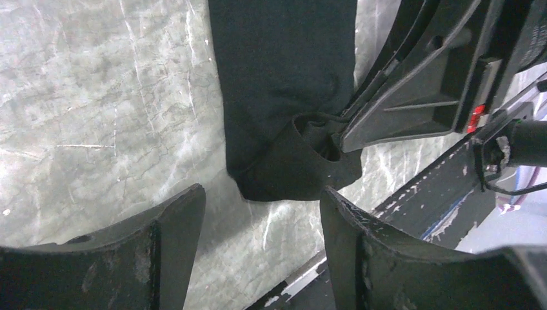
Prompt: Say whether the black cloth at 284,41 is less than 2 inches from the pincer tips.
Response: no

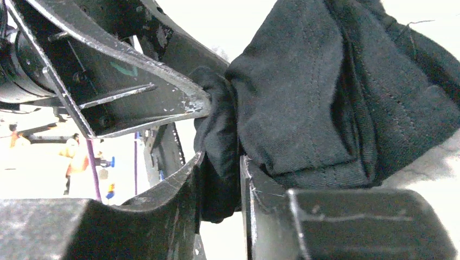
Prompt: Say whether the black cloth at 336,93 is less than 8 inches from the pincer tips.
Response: yes

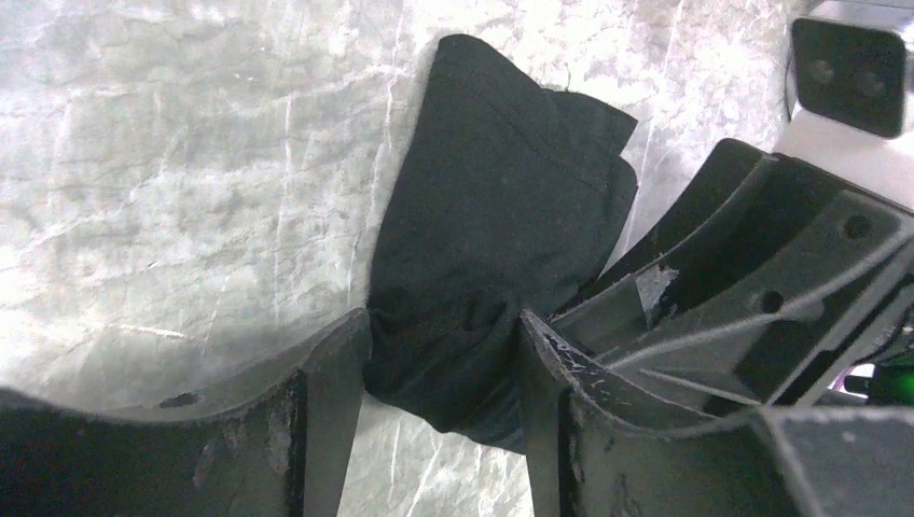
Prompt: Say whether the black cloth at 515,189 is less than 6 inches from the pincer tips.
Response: yes

